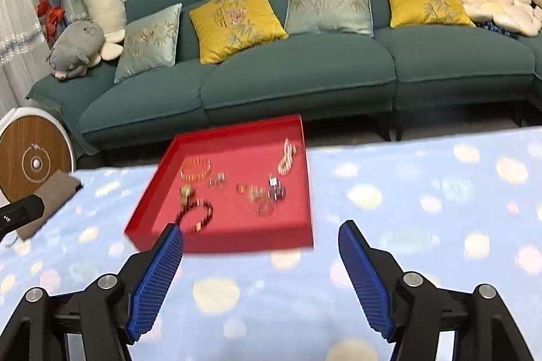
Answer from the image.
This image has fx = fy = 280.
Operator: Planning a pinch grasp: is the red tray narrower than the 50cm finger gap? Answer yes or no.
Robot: yes
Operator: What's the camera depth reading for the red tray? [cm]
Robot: about 39.8cm
